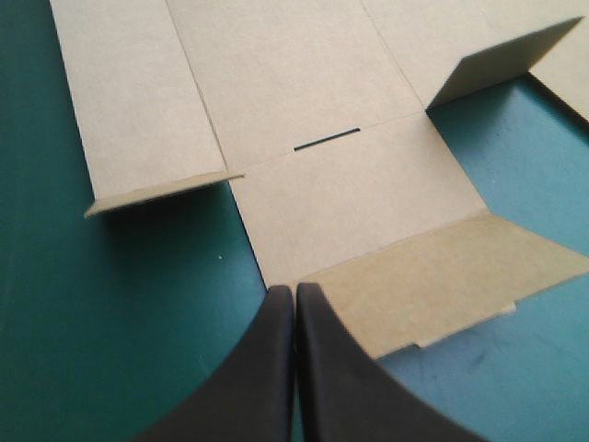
Which one's further back, the spot at pixel column 375, row 396 or the spot at pixel column 429, row 310? Tell me briefly. I think the spot at pixel column 429, row 310.
Which one's further back, the spot at pixel column 517, row 166 or the spot at pixel column 32, row 369? Tell me briefly. I think the spot at pixel column 517, row 166.
Which one's further back, the spot at pixel column 41, row 274 or the spot at pixel column 253, row 55? Tell me briefly. I think the spot at pixel column 253, row 55.
distance camera the spot at pixel column 223, row 295
[m] Tell me briefly. About 0.329 meters.
What's the spatial distance between the spot at pixel column 253, row 55 and the spot at pixel column 223, row 295 in m? Tell me briefly. Straight line: 0.216 meters.
Distance between the spot at pixel column 517, row 166 and the spot at pixel column 32, row 369 please
[m] Tell me briefly. I get 0.389 meters.
